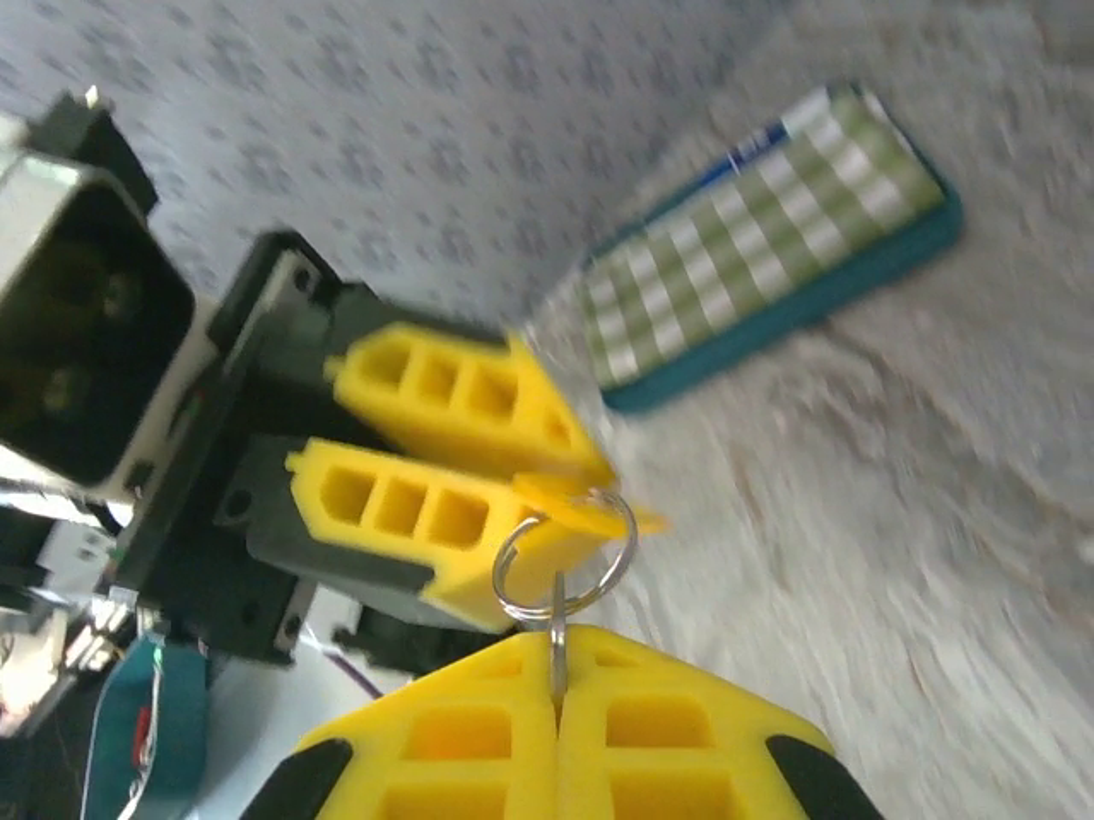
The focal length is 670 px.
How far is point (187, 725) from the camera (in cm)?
76.4
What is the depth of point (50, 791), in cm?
110.4
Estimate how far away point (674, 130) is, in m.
0.77
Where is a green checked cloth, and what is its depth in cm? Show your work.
Position in the image: (845, 183)
Edges: (588, 337), (904, 138)
Size in pixels = sqrt((904 - 588)^2 + (337 - 138)^2) = 373 px
Actual size: about 30.0 cm
Distance = focal length * actual size / size in pixels = 670 * 30.0 / 373 = 53.9 cm
